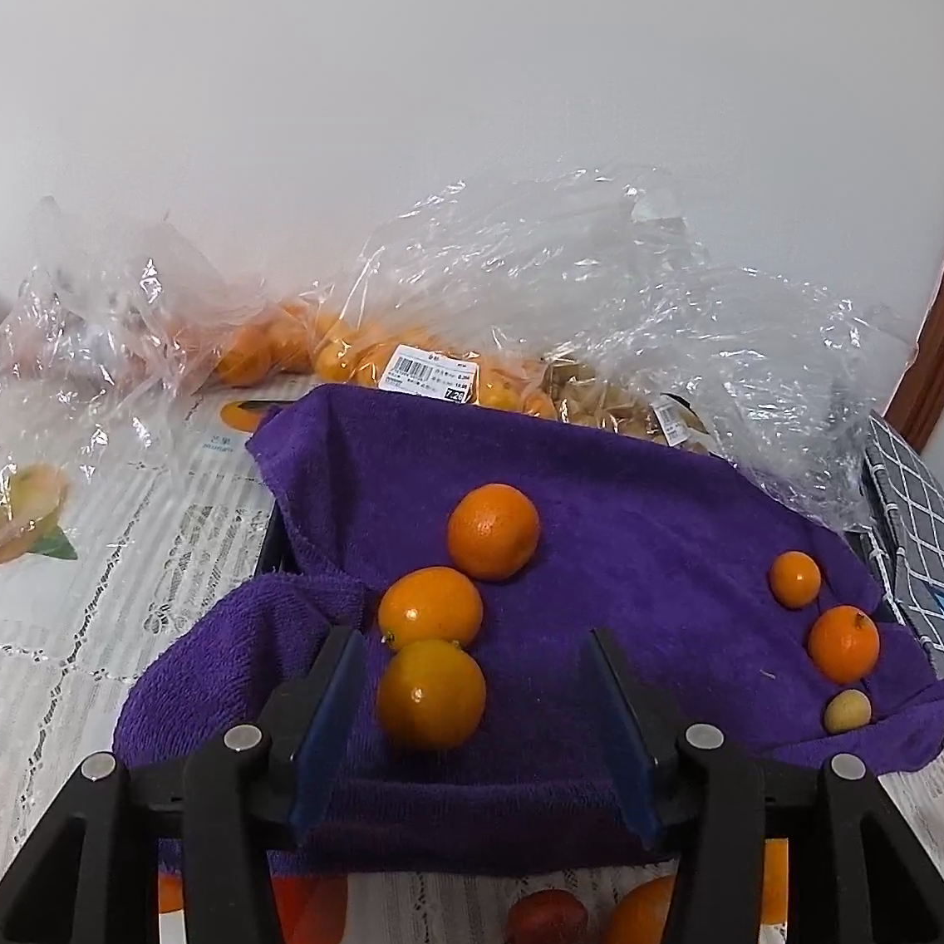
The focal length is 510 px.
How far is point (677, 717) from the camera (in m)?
0.083
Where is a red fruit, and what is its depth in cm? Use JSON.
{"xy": [548, 922], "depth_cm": 10.0}
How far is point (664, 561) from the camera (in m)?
0.260
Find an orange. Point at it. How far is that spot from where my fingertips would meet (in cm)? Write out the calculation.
Where the fingertips would meet: at (472, 640), depth: about 13.1 cm
Orange: at (492, 525), depth: about 19.9 cm
Ahead = object depth - fingertip depth = 19.9 - 13.1 = 6.8 cm
Right of the fingertips: about 0.7 cm
Down from the fingertips: about -2.8 cm
Straight-line distance = sqrt(ahead^2 + right^2 + down^2) = sqrt(6.8^2 + 0.7^2 + (-2.8)^2) = 7.4 cm
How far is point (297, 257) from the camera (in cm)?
36.1
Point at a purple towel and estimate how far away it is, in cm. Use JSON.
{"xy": [658, 544], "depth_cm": 27.2}
